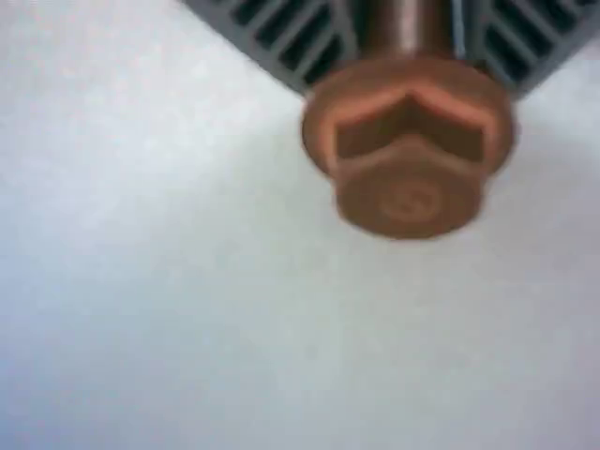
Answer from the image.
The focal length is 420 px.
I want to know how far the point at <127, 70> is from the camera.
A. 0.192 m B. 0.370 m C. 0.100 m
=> C. 0.100 m
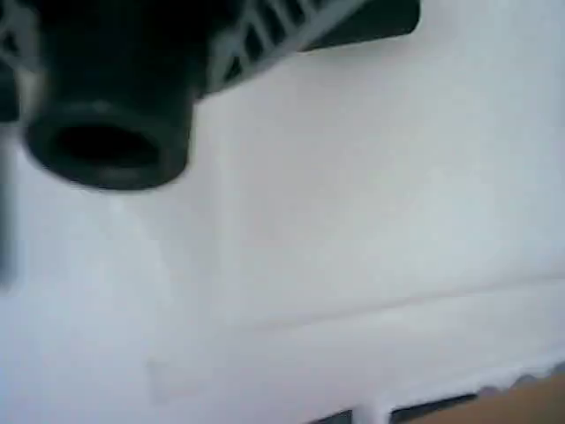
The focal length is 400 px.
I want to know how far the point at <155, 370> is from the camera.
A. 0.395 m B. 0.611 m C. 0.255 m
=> C. 0.255 m
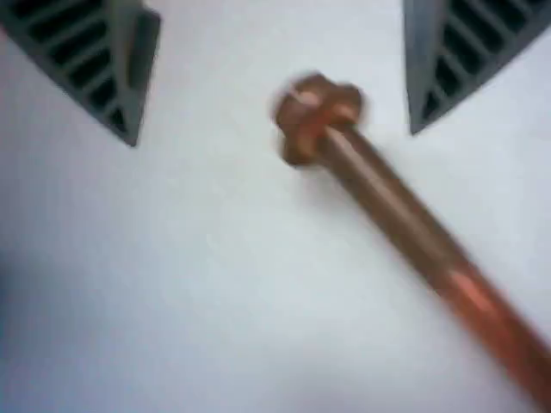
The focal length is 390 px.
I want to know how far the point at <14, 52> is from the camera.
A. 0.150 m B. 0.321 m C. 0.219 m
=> A. 0.150 m
